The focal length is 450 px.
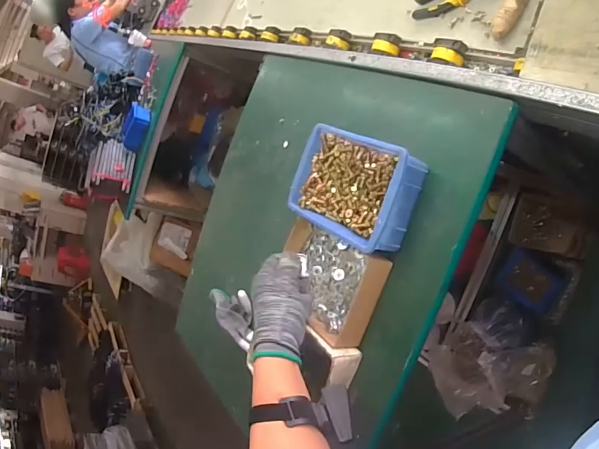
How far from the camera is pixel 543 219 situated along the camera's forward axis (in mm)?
1008

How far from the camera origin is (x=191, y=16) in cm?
178.1

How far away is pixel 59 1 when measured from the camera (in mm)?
1924

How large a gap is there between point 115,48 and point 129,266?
1.17 m

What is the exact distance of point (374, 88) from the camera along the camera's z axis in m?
0.67

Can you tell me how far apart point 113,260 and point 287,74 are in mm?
1759

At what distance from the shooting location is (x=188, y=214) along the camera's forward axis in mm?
1754

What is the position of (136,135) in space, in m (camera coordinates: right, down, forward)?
(-0.626, -0.306, 1.583)

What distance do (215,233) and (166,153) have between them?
3.759 feet

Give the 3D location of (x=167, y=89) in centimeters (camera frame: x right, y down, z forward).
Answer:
(-51.7, -48.0, 159.1)

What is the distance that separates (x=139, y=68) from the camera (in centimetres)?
177.2

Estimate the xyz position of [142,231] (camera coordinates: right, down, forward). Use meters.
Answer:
(-0.812, 0.053, 2.199)

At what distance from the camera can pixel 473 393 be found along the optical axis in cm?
96.3

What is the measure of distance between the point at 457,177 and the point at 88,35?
2081 mm

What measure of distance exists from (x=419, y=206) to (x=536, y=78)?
215 mm

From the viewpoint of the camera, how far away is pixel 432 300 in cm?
51.2

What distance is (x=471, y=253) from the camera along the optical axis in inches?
48.20

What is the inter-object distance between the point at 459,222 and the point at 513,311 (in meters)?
0.67
